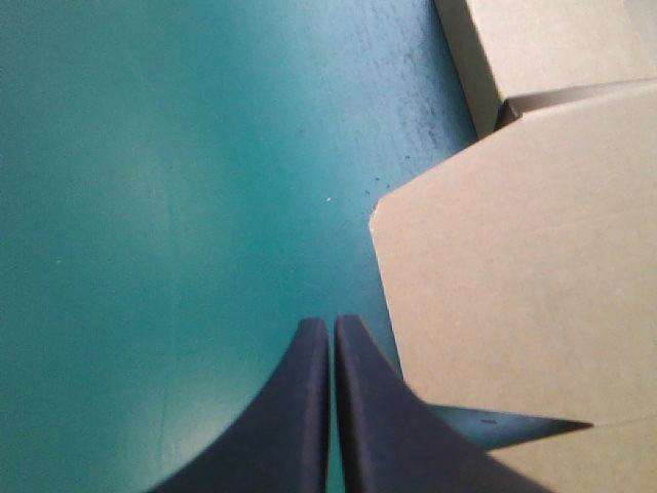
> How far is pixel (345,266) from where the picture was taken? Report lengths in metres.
0.374 m
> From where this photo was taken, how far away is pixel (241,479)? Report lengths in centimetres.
6.1 cm
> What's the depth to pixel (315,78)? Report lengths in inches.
16.6 in
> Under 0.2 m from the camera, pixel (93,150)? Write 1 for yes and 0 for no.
0
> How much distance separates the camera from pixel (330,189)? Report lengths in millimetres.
393 mm
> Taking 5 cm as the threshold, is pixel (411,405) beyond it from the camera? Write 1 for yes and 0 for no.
1
